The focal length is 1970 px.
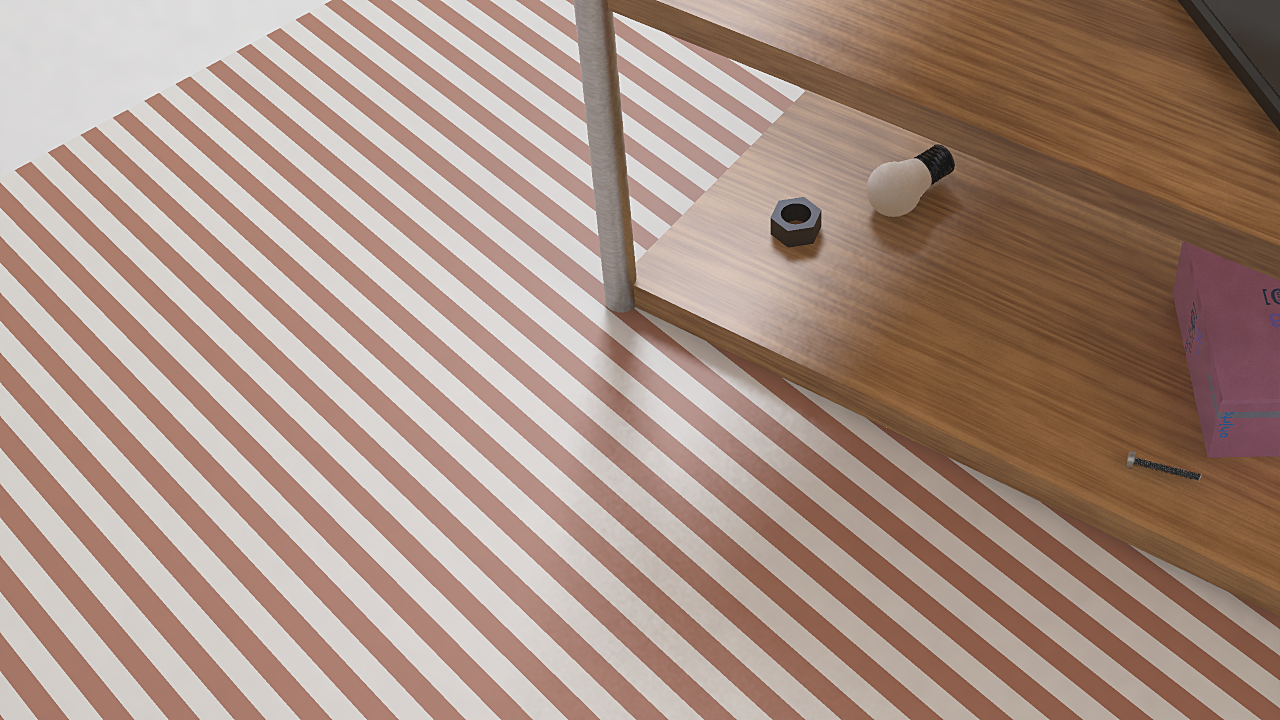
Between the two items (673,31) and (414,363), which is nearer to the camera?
(673,31)

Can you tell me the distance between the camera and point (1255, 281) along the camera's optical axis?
0.639m

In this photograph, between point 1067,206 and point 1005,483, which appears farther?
point 1067,206

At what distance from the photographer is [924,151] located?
0.732 m

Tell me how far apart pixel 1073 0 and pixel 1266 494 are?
0.167m

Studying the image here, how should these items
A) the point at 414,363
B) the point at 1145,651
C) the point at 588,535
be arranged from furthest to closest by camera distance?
1. the point at 414,363
2. the point at 588,535
3. the point at 1145,651

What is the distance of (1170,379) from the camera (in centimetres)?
65.0

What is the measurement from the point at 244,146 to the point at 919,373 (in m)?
0.290

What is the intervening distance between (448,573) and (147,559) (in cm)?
10.0

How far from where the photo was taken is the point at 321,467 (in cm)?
66.3

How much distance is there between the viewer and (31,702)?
60.6 centimetres

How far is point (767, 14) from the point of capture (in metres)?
0.582

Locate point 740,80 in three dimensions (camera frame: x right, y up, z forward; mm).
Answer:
(40, 111, 786)

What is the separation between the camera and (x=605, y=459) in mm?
658

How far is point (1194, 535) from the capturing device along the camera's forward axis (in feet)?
1.990

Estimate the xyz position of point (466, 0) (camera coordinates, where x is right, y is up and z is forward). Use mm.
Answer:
(-73, 152, 833)

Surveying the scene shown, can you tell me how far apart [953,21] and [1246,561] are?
186 millimetres

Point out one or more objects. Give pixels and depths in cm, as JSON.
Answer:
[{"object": "nut", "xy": [795, 213], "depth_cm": 70.9}, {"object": "bulb", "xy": [907, 180], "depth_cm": 69.6}]
